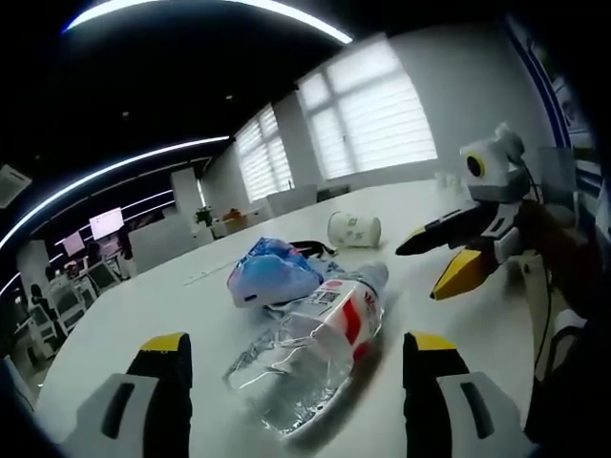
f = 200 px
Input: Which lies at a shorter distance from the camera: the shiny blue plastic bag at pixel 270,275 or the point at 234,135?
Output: the shiny blue plastic bag at pixel 270,275
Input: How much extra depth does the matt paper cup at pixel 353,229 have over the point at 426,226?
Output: 133 millimeters
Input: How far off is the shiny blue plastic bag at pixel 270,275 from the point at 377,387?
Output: 152 millimeters
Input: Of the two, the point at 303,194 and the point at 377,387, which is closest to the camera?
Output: the point at 377,387
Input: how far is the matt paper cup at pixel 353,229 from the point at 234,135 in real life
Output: 5049 millimeters
